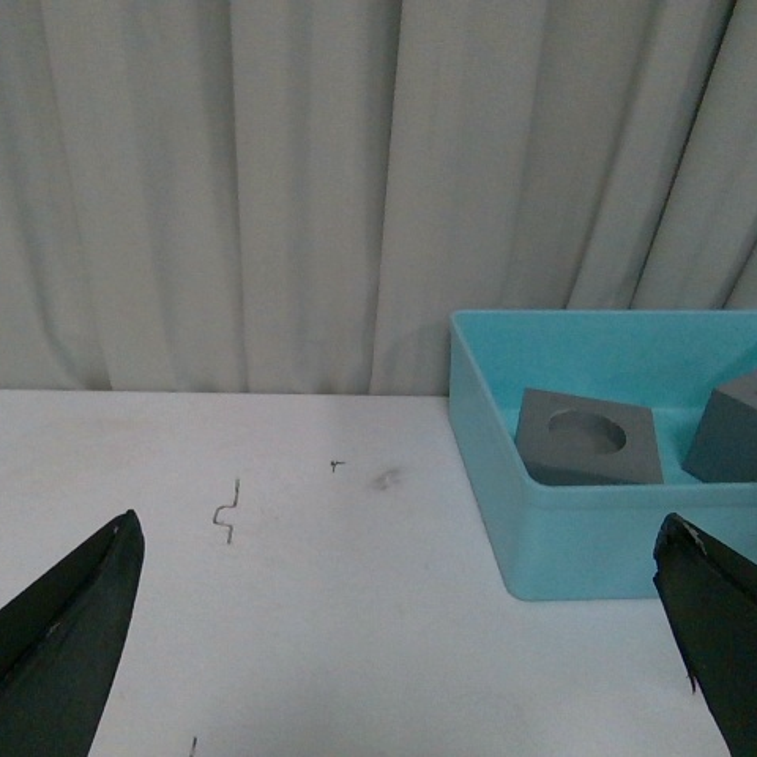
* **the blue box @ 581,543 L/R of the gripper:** Right
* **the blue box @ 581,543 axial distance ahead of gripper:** 20.2 cm
